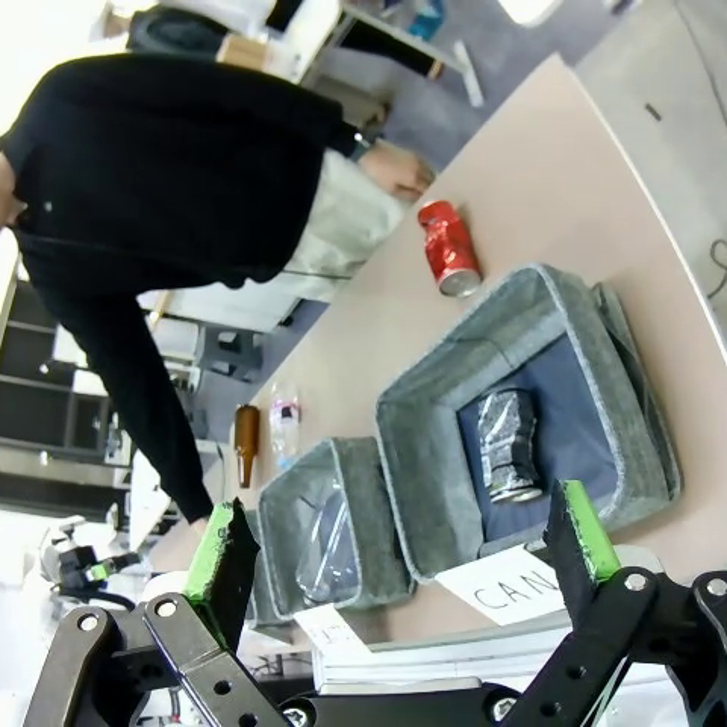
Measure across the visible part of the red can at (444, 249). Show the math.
True span ≈ 5.6 cm
Edge pixels: (428, 254), (471, 242)
Apparent span = sqrt((471 - 428)^2 + (254 - 242)^2) = 45 px
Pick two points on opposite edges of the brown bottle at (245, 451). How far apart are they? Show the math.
True span ≈ 19.1 cm
Edge pixels: (243, 488), (248, 405)
Apparent span = sqrt((248 - 243)^2 + (488 - 405)^2) = 83 px
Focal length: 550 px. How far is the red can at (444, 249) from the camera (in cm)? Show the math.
Depth = focal length * true span / apparent span = 550 * 5.6 / 45 = 68.4 cm
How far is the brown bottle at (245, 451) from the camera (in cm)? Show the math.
Depth = focal length * true span / apparent span = 550 * 19.1 / 83 = 126.6 cm
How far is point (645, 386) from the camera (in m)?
0.423
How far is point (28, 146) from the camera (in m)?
0.679
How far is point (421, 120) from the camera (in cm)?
250.4
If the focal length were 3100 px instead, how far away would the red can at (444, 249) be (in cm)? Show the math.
Depth = focal length * true span / apparent span = 3100 * 5.6 / 45 = 385.8 cm
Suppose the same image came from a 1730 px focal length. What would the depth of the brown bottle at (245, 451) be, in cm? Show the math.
Depth = focal length * true span / apparent span = 1730 * 19.1 / 83 = 398.1 cm
